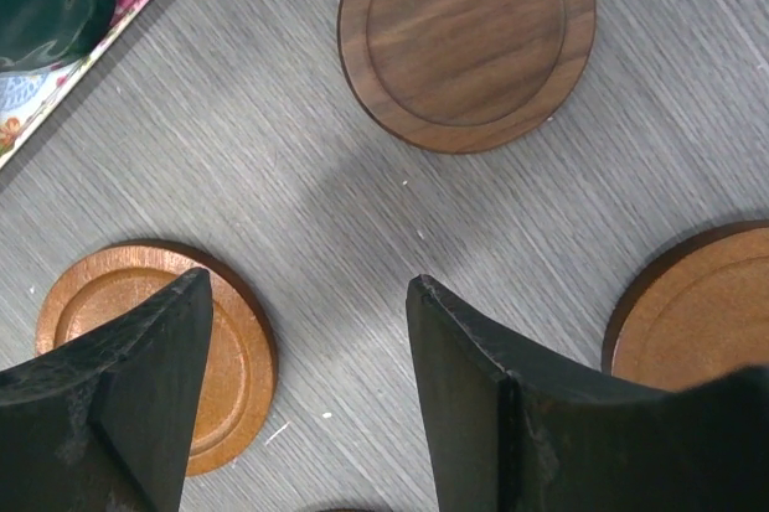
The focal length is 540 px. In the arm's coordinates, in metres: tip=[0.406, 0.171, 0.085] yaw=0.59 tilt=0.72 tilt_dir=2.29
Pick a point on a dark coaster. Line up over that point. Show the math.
Dark coaster: at (468, 30)
Spot straight below the gripper: (329, 238)
Gap right in the image ≈ 0.050 m
Gap up in the image ≈ 0.078 m
Image right, in the arm's axes = (cos(yaw), sin(yaw)) = (cos(0.59), sin(0.59)) = (0.831, 0.556)
Image up, in the arm's axes = (-sin(yaw), cos(yaw)) = (-0.556, 0.831)
Move = gap right · image right + gap up · image up = 0.050 · (0.831, 0.556) + 0.078 · (-0.556, 0.831) = (-0.002, 0.093) m
New position = tip + move = (0.406, 0.171) + (-0.002, 0.093) = (0.404, 0.264) m
Distance to move = √((-0.002)² + 0.093²) = 0.093 m
Lined up before moving (within 0.02 m)? 0.093 ≥ 0.02, so no
